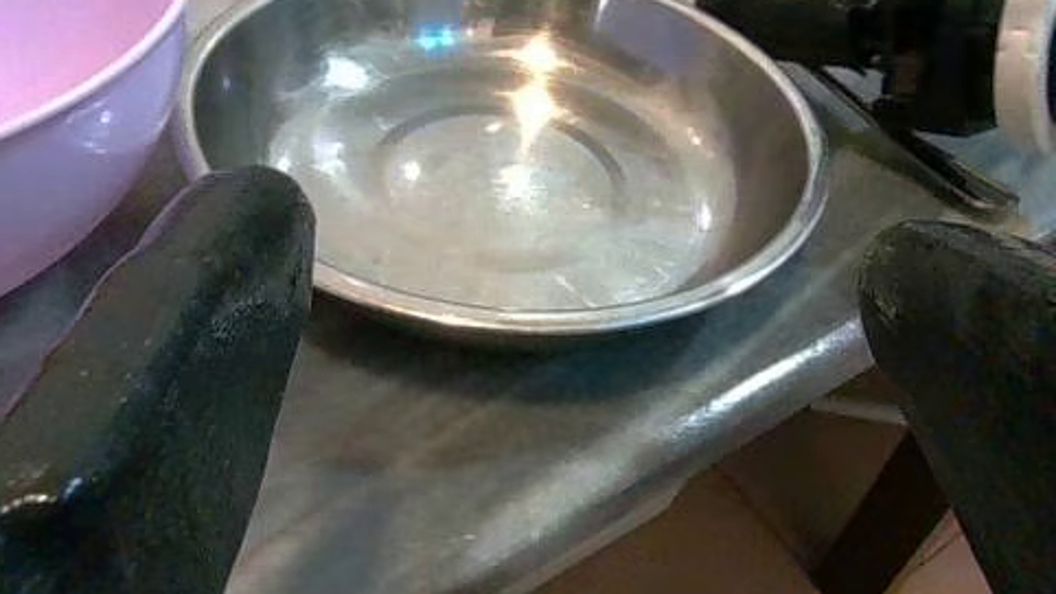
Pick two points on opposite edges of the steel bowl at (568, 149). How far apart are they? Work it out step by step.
Real span ≈ 15.0 cm
Endpoints: (180, 149), (824, 149)
Span in pixels = 824 - 180 = 644 px
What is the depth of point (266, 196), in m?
0.092
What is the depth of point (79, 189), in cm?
15.8
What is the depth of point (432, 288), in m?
0.199
